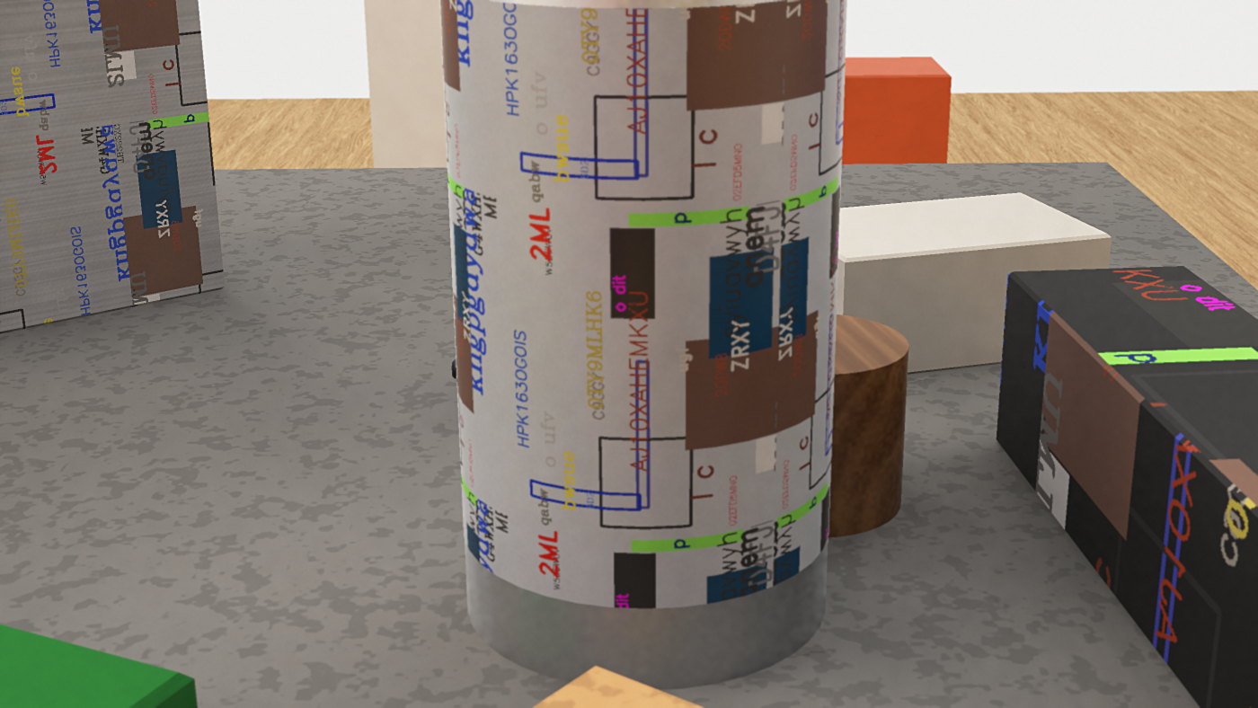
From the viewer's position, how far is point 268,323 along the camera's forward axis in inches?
17.93

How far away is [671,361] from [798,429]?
1.11 inches

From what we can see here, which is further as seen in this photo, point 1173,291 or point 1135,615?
point 1173,291

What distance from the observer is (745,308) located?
0.843 ft

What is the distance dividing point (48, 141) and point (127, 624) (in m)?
0.19

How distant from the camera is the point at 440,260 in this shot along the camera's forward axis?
51.1cm

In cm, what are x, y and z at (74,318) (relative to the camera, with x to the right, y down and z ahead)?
(-15.1, -1.0, 46.0)

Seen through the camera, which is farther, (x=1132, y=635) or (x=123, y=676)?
(x=1132, y=635)

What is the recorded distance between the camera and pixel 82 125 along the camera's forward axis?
1.464 feet

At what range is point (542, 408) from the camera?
263mm

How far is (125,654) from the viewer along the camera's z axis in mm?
287

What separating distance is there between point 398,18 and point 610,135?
11.047 ft

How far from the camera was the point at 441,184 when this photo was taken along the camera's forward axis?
0.60m

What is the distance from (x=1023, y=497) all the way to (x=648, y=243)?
13.1 centimetres

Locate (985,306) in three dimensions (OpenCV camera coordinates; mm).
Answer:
(87, -12, 413)

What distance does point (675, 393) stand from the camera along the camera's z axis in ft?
0.85

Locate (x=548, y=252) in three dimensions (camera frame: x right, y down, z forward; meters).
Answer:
(-0.012, -0.015, 0.254)

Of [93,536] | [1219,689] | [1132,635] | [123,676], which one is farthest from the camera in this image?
[93,536]

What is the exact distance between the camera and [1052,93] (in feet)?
15.95

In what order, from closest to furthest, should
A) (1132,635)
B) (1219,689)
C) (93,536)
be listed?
(1219,689), (1132,635), (93,536)

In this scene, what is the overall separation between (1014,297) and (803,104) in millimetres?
119

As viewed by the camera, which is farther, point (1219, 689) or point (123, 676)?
point (1219, 689)

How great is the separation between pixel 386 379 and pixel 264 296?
0.265 feet
